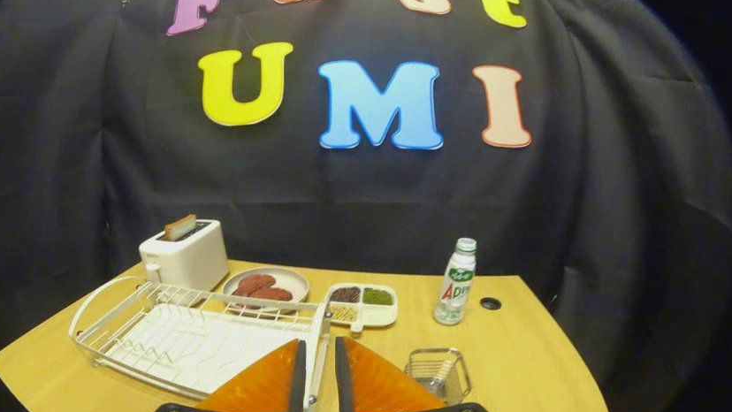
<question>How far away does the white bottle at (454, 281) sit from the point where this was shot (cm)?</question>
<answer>51.5 centimetres or so.</answer>
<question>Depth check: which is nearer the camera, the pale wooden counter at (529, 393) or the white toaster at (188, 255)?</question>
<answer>Pretty sure it's the pale wooden counter.</answer>
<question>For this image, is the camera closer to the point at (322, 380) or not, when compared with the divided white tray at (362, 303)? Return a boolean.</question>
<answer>True</answer>
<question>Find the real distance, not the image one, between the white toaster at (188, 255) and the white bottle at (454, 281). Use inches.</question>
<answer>Around 21.3 inches, point to point.</answer>
